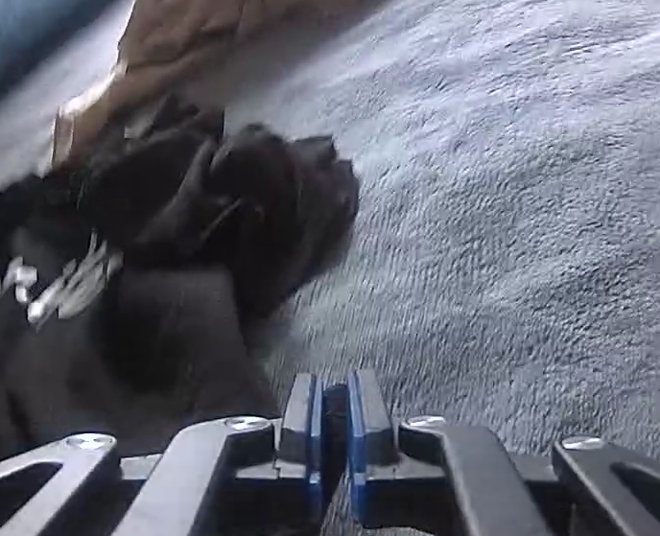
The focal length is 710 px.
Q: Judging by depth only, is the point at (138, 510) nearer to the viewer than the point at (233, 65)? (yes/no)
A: Yes.
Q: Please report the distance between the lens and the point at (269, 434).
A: 10.4 cm.
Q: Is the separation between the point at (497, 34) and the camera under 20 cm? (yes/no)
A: No.
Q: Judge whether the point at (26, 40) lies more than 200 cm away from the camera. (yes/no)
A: No.
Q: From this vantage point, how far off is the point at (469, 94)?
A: 33.5 cm.
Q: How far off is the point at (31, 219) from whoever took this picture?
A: 46.3 cm.
